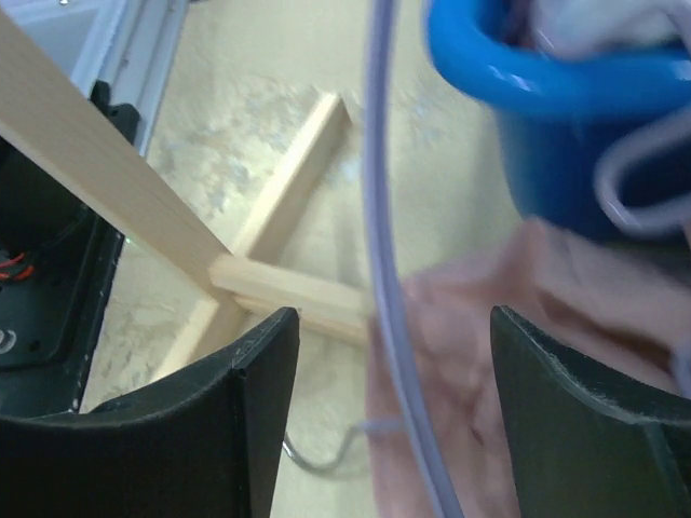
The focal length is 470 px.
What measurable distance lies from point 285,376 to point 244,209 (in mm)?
184

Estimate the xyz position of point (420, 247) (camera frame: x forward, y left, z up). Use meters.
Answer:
(0.249, -0.041, 0.006)

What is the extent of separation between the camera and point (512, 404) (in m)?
0.116

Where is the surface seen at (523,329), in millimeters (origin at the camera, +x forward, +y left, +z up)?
(113, -44, -18)

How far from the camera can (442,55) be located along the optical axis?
134 mm

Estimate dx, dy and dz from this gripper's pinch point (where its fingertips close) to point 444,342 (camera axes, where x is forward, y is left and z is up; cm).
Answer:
(3.5, -2.4, -1.6)

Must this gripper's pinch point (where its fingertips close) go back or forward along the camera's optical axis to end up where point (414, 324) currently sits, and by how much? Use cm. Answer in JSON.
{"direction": "forward", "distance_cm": 3.9}

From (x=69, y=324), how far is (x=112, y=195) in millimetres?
139

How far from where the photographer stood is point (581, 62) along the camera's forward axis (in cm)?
11.9

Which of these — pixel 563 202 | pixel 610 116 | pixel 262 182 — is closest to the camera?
pixel 610 116

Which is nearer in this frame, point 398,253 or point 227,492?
point 227,492

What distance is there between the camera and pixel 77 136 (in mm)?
159

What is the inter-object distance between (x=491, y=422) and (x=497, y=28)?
14.8 cm

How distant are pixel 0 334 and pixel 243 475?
251 mm

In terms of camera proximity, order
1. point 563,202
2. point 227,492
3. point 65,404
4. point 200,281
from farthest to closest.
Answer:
point 65,404, point 200,281, point 563,202, point 227,492

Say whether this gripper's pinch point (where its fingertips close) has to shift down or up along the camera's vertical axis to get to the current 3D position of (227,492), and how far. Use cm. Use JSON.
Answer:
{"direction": "down", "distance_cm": 2.6}

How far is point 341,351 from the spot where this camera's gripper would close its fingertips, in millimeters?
90

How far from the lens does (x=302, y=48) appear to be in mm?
367

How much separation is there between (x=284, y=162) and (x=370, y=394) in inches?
5.61

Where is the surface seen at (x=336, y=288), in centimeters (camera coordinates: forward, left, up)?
(20.8, 0.3, -1.3)

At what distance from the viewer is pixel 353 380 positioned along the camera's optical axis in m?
0.223

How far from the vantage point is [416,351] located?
18.8 centimetres

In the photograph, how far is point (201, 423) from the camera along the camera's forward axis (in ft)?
0.258

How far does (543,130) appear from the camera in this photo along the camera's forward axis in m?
0.141

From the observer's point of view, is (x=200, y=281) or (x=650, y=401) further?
(x=200, y=281)

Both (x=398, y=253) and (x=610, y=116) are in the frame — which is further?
(x=398, y=253)

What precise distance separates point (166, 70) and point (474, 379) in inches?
13.92
